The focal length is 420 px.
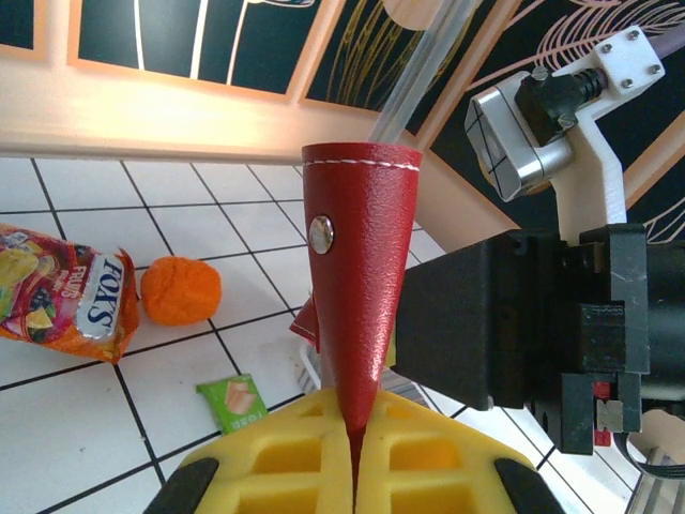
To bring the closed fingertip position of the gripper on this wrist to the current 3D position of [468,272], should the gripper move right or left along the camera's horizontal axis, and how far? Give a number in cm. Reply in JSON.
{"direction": "right", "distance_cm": 4.3}

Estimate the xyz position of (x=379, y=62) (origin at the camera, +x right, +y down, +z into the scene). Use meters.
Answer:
(0.072, -0.363, 0.777)

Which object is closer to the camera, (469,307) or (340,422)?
(340,422)

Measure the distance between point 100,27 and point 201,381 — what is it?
0.42 meters

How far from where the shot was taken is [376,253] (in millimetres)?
72

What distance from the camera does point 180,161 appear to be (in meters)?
0.63

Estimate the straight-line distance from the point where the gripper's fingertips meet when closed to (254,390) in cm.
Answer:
31.7

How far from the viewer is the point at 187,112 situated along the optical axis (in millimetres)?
619

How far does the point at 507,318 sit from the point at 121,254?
16.75 inches

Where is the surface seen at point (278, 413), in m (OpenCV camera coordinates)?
(-0.012, 0.029, 0.079)

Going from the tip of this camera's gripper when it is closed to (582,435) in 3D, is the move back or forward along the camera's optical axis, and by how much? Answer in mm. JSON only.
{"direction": "forward", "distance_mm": 27}

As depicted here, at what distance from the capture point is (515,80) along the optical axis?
162 millimetres

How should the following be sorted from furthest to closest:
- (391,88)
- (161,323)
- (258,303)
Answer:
(391,88) > (258,303) > (161,323)

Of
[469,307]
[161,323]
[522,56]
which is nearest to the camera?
[469,307]

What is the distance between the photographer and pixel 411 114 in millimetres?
868

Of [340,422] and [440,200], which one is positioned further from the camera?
[440,200]

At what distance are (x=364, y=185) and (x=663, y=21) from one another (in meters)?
0.75

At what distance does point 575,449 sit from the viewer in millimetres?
121

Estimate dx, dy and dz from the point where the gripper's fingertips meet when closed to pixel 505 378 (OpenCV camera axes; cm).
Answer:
(5.7, 0.8, 5.5)

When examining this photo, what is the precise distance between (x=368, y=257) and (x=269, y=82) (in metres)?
0.67

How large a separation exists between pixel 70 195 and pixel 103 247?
9.1 centimetres

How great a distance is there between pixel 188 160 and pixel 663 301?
0.63 meters

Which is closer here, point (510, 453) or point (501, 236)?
point (510, 453)

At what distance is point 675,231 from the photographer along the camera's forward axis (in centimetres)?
59.6

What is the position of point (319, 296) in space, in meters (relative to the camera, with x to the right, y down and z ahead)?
(-0.004, 0.007, 0.077)

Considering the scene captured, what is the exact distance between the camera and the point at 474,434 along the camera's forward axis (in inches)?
2.79

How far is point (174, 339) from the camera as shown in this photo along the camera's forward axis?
0.41m
